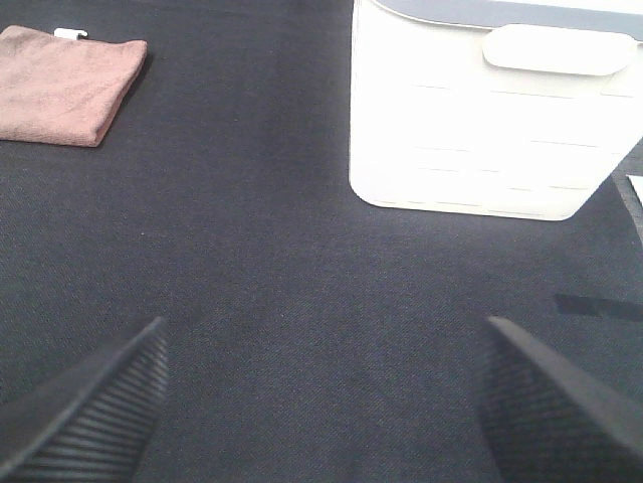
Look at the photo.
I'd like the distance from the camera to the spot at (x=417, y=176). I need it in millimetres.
446
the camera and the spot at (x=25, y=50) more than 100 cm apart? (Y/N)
N
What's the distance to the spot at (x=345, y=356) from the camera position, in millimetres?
387
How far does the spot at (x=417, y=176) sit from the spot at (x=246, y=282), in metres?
0.175
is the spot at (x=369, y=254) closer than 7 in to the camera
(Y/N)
N
